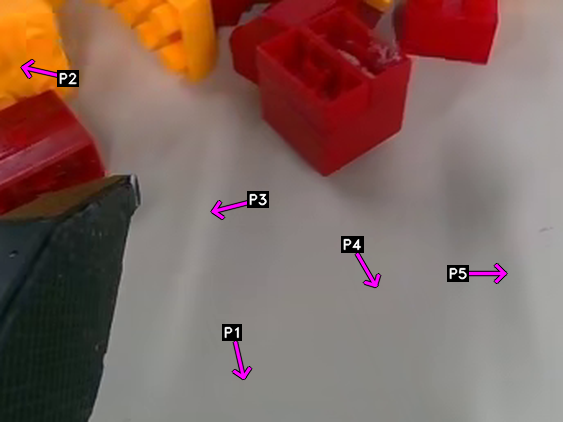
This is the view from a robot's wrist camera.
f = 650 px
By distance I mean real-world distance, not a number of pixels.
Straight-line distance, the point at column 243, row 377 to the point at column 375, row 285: 4.1 centimeters.
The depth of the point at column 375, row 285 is 17.0 centimeters.
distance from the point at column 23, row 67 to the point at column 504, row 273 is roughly 14.8 centimeters
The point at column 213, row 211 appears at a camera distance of 18.5 centimeters.
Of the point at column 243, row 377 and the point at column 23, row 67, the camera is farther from the point at column 23, row 67.
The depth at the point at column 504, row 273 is 17.1 centimeters.
